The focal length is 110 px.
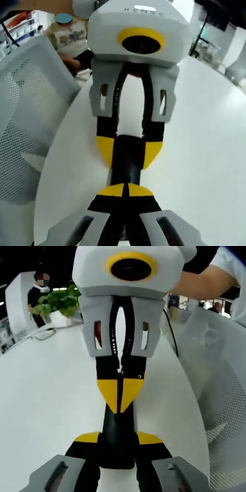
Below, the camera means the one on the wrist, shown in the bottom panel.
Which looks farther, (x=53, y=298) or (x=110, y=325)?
(x=53, y=298)

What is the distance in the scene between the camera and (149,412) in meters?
0.141

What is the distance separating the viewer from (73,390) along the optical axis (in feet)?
0.579

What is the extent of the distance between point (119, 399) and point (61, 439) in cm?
9.7

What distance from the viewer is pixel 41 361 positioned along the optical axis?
26.8cm

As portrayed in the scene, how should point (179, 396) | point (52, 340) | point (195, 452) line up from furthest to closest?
point (52, 340)
point (179, 396)
point (195, 452)

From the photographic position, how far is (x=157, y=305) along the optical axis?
0.089m

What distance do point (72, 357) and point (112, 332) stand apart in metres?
0.210

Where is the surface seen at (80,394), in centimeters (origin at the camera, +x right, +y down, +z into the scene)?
(-7.1, 4.2, 16.9)

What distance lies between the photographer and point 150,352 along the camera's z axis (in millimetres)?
104

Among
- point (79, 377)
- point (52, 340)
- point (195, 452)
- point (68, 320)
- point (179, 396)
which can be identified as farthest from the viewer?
point (68, 320)

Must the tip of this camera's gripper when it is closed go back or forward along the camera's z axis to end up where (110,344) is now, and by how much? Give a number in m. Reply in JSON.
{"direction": "back", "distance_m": 0.024}

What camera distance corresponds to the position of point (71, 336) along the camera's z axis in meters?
0.420

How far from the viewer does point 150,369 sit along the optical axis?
218 mm

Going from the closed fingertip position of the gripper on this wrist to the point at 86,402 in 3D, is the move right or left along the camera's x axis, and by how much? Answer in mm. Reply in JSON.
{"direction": "left", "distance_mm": 50}

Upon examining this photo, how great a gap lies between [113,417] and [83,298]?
13.5cm

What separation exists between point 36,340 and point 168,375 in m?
0.685

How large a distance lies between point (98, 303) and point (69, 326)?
0.632 metres

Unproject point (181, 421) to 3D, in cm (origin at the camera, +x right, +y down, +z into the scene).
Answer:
(8.4, 7.3, 12.4)

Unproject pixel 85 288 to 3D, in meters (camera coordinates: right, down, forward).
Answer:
(-0.029, -0.067, 0.067)

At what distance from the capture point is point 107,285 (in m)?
0.068

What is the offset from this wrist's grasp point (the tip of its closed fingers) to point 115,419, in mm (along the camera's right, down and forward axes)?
(-3, 1, 2)

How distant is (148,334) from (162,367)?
0.461 feet

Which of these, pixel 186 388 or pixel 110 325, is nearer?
pixel 110 325

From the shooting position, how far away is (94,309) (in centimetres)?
8.5

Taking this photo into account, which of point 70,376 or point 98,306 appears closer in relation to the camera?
point 98,306

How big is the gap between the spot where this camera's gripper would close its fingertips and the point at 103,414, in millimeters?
29
